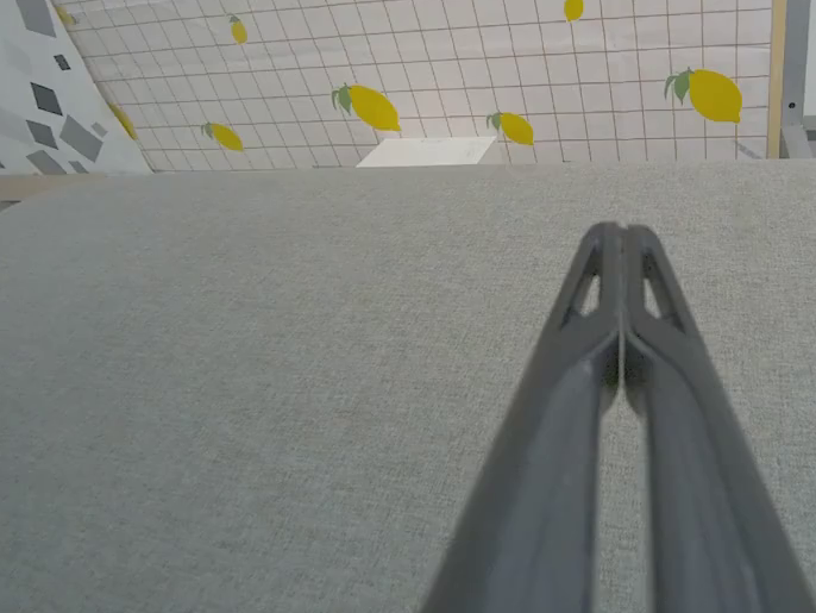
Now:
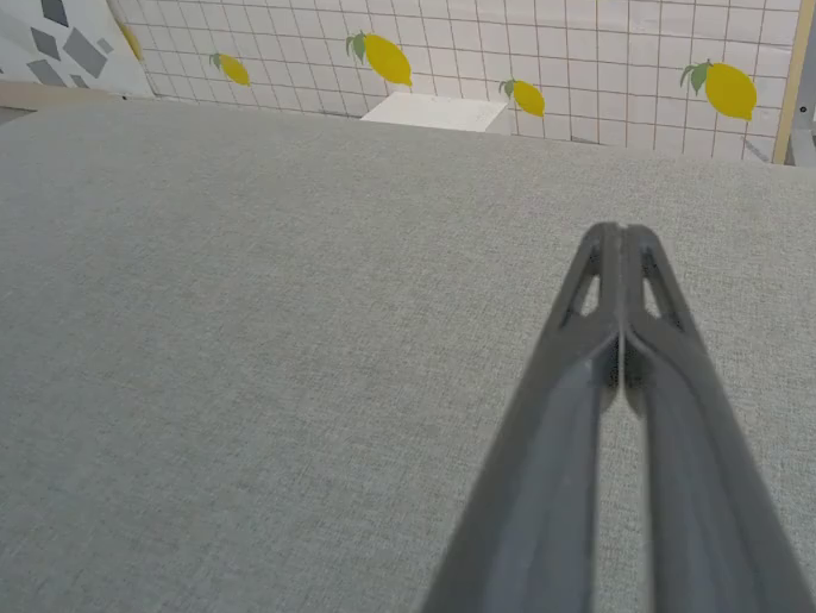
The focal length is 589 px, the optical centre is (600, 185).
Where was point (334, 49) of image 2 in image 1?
[321, 104]
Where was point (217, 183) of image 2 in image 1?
[197, 246]
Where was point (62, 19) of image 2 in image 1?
[55, 108]
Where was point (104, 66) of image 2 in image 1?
[100, 149]
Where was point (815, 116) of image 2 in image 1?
[805, 110]
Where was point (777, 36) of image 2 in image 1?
[753, 35]
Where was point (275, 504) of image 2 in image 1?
[256, 562]
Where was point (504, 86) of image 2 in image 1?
[492, 119]
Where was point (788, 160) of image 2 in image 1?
[781, 157]
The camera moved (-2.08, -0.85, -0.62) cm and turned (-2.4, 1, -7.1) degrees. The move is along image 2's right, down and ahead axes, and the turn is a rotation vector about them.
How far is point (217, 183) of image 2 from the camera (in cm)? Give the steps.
Same point in image 1: (197, 246)
Lens distortion: small
With the camera's turn undone = (197, 246) rotated by (2.4, -1, 7.1) degrees = (179, 170)
Parallax in x = 179 - 217 = -38 px
Pixels from centre = 179 - 600 = -421 px
Depth = (focal length * move right - pixels from centre * move ahead) / parallax = (589 * (-2.08) - (-421) * (-0.62)) / (-38) = (-1225.12 - 261.02) / (-38) = -1486.14 / (-38) = 39.1 cm
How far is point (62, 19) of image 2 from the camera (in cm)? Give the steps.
Same point in image 1: (55, 108)
Lens distortion: too large to triangulate
Estimated depth ~ 114.1 cm
